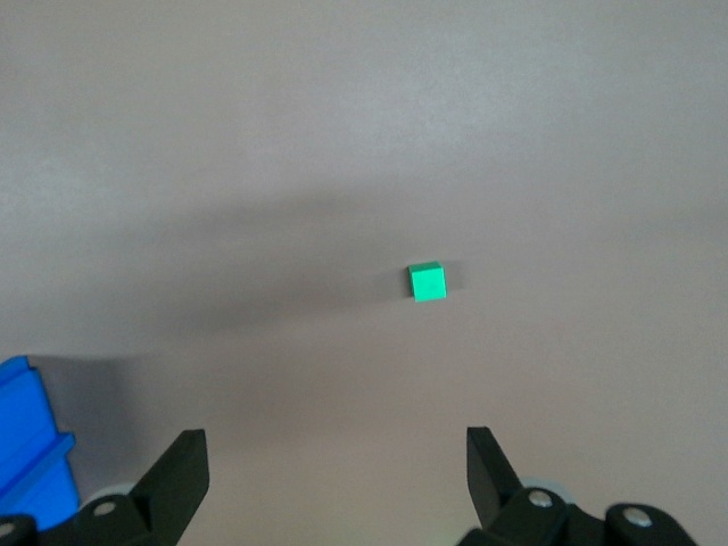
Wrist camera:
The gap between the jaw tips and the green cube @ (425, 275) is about 34.7 centimetres.
